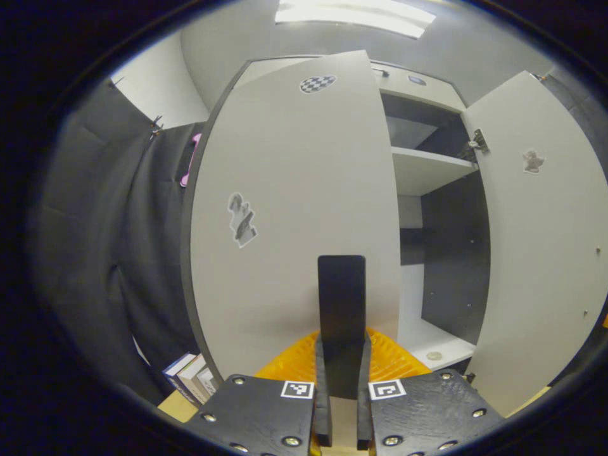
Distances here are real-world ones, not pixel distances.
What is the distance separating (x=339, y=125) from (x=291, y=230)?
4.57 inches

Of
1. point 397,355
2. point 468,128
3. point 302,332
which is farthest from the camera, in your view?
point 468,128

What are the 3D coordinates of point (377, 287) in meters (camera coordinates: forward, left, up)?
(0.139, -0.054, -0.052)

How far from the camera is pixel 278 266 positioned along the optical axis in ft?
0.50

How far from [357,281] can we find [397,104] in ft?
0.98

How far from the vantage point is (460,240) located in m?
0.24

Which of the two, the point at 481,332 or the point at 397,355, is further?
the point at 481,332

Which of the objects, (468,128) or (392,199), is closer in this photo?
(392,199)

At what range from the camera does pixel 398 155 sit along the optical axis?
7.95 inches

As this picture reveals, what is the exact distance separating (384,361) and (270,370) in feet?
0.19

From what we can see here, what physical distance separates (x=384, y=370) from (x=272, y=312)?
0.10 metres

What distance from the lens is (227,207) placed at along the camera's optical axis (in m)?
0.17

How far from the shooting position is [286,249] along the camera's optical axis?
0.15 meters

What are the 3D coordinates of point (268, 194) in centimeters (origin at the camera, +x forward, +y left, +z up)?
(16.2, 2.9, 3.0)

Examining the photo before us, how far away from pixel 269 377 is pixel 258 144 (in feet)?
0.66

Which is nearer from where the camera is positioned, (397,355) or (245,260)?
(397,355)

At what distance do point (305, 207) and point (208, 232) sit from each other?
0.09 metres

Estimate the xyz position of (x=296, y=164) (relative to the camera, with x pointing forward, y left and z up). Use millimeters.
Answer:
(163, 8, 60)

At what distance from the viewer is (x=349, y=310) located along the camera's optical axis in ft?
0.34

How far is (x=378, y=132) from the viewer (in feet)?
0.51

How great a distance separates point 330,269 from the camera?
0.356ft

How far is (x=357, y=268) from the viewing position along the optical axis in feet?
0.35

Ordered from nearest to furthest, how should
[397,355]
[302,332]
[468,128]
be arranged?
1. [397,355]
2. [302,332]
3. [468,128]
